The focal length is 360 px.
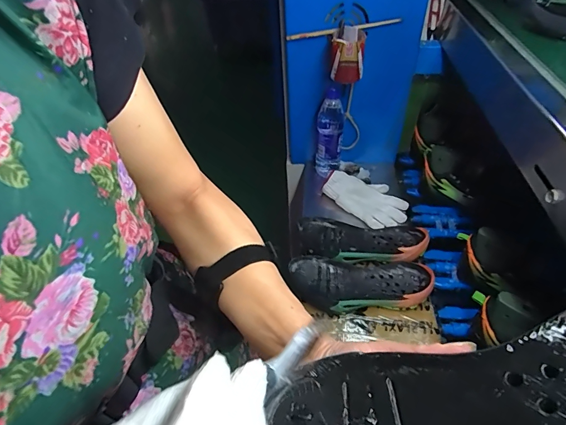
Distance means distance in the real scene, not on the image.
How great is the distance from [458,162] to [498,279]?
0.951 ft

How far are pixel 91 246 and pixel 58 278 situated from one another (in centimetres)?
2.3

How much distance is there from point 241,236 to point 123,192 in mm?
128

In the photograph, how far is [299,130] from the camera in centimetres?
91.3

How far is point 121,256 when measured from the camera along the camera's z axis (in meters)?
0.23

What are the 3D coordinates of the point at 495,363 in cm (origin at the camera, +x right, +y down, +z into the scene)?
(12.0, 8.5, 19.9)

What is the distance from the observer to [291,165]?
0.98 m

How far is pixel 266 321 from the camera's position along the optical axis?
306mm

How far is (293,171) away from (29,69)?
81.0cm

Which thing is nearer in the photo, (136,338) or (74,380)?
(74,380)

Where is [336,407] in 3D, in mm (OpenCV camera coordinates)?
(36, 129, 238)

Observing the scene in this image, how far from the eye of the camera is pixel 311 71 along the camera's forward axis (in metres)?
0.79

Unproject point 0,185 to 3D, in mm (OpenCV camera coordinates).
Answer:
(-122, -12, 163)

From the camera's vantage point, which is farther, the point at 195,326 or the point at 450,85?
the point at 450,85

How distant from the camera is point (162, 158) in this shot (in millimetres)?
315

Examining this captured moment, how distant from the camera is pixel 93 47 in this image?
22.8cm

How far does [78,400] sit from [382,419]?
0.617 feet

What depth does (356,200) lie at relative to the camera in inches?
32.59

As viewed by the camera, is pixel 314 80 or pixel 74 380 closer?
pixel 74 380

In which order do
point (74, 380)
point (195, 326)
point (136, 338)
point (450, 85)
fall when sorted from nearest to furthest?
point (74, 380)
point (136, 338)
point (195, 326)
point (450, 85)

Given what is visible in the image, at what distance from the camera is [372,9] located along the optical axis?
0.78 metres

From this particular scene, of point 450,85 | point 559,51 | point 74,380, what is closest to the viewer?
point 74,380

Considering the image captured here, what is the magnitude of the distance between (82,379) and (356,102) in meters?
0.89
